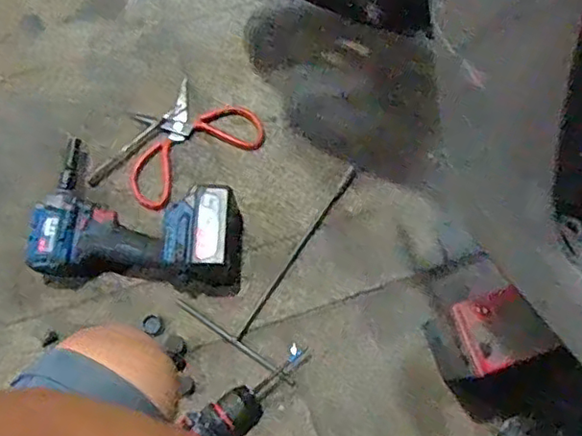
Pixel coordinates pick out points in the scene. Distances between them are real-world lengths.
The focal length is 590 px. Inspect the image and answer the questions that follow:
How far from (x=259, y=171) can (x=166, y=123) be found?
144 millimetres

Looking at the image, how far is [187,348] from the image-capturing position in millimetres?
747

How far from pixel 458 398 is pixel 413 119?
36.5 centimetres

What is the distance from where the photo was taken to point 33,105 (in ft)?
2.725

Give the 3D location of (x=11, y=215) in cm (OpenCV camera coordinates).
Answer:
(-37.2, -0.3, 78.9)

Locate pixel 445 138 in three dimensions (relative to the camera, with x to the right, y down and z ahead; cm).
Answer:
(20.6, -10.6, 79.6)

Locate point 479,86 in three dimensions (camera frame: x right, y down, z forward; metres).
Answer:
(0.247, -0.171, 0.776)

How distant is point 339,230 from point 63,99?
1.404 feet

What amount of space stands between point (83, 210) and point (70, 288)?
0.349ft

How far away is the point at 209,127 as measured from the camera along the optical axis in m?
0.820

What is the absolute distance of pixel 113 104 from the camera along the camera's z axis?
2.773 ft

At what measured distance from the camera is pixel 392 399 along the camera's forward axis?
2.376 feet

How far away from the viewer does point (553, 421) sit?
697 mm

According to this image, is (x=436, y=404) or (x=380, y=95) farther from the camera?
(x=380, y=95)

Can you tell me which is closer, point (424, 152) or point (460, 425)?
point (460, 425)

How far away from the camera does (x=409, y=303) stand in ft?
2.480

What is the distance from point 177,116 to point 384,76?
292mm

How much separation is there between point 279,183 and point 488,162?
275 mm

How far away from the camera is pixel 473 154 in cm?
78.1

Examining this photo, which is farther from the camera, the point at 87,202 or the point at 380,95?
the point at 380,95

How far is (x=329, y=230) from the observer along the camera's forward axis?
787mm
